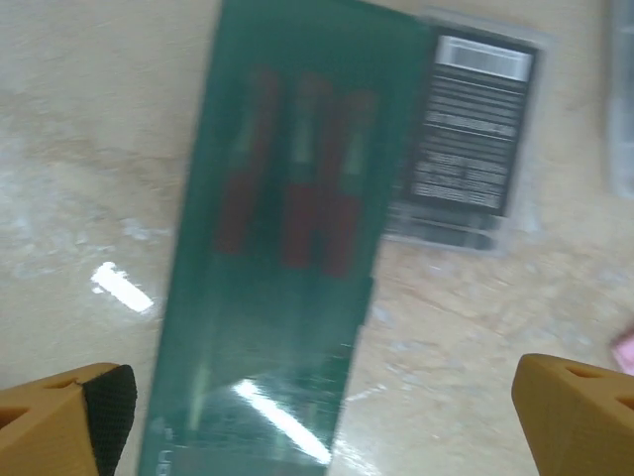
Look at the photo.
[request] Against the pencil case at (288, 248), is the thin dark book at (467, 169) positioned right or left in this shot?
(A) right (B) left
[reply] (A)
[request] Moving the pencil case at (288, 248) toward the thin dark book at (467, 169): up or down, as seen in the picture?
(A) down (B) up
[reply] (B)
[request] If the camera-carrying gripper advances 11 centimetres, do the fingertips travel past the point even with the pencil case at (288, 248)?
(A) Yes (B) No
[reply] (A)
